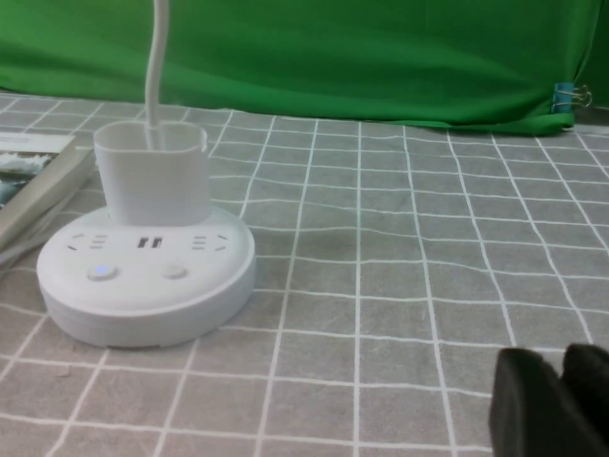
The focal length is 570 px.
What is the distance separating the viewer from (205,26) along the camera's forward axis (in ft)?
2.14

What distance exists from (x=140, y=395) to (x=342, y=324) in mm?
129

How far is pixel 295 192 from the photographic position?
51.3cm

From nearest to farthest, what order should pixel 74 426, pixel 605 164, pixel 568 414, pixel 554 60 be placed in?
pixel 568 414
pixel 74 426
pixel 605 164
pixel 554 60

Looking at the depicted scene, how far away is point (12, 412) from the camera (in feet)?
0.99

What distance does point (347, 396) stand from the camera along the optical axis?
12.52 inches

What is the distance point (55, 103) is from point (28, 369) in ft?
1.33

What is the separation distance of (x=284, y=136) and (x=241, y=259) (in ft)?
0.90

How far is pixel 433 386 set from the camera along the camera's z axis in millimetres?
326

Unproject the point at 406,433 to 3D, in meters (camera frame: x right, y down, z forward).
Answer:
(0.053, 0.107, 0.298)

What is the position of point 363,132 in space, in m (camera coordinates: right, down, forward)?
(0.066, -0.106, 0.636)

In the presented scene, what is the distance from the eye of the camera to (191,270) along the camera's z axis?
36.0cm

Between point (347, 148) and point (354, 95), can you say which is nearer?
point (347, 148)

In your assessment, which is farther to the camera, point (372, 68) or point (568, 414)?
point (372, 68)

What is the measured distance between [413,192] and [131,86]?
0.36 m

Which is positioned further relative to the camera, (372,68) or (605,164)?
(372,68)

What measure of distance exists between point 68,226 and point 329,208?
20.4 cm

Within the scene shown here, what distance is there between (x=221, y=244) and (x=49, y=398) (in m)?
0.14

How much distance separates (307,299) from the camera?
386mm

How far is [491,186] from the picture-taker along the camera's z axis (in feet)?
1.76

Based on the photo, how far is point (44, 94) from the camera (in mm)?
680

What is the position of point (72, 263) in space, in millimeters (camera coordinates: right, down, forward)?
(-143, 22, 362)

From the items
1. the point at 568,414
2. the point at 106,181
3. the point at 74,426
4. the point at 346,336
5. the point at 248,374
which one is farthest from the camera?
the point at 106,181
